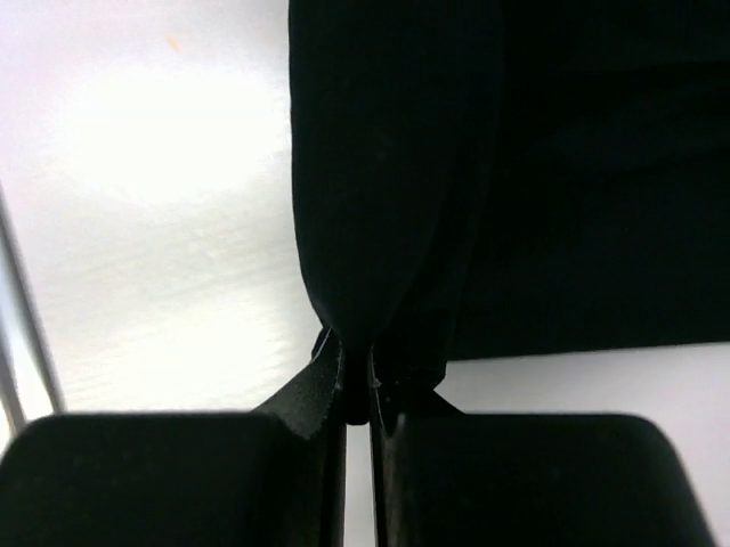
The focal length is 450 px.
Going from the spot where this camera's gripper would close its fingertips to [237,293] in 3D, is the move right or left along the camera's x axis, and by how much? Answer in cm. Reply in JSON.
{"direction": "left", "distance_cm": 5.1}

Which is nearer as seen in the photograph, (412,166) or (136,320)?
(412,166)

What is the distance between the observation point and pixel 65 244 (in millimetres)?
180

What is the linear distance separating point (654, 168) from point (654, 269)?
0.044 m

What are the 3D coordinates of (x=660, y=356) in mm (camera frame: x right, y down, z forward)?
(138, 38, 204)

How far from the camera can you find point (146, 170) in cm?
18.1

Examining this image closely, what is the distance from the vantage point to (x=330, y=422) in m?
0.077

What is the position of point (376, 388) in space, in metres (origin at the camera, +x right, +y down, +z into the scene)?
(0.003, 0.024, 0.095)

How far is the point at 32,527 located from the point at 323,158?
0.427ft

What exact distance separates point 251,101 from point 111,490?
0.578 ft

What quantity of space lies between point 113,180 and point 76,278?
1.69 inches

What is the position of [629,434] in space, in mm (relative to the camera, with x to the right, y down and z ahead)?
(20, 12, 34)

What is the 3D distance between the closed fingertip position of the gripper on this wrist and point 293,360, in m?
0.053

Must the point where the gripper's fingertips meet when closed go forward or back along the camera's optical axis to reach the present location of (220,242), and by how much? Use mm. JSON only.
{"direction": "forward", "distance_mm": 36}

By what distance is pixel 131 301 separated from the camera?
184mm

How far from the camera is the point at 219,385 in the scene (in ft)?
0.621

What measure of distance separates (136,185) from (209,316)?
6.1 centimetres

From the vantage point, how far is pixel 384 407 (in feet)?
0.275

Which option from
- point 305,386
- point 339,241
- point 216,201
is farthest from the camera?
point 216,201

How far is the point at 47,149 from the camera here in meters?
0.177

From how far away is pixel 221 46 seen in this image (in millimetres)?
180

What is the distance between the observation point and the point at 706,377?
207 mm

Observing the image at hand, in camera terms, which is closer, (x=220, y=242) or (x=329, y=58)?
(x=329, y=58)

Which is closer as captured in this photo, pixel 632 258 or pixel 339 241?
pixel 339 241

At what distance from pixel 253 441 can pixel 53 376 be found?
0.192m

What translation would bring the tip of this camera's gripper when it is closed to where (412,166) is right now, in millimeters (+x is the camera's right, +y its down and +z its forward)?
(19, -57, 1)

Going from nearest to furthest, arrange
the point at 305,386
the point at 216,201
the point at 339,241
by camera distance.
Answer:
1. the point at 305,386
2. the point at 339,241
3. the point at 216,201
